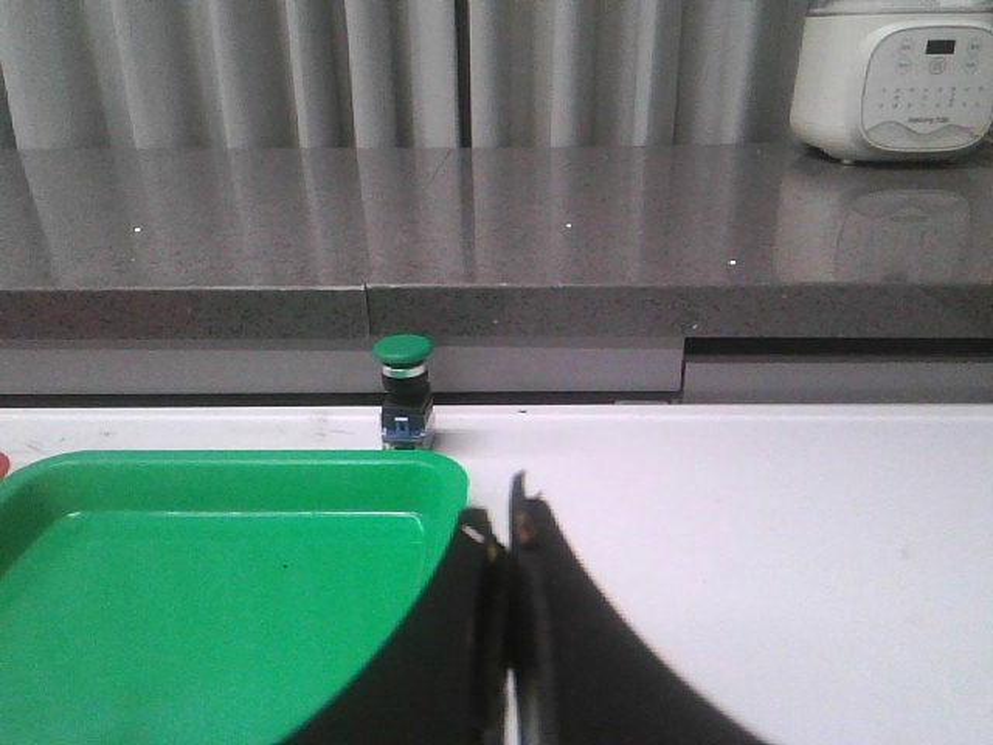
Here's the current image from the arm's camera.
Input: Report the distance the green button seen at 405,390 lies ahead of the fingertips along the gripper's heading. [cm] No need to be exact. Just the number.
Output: 34
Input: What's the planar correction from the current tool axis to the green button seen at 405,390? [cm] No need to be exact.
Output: left by 6 / down by 12
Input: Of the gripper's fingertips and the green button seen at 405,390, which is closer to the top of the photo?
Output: the green button seen at 405,390
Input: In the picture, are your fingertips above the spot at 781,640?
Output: yes
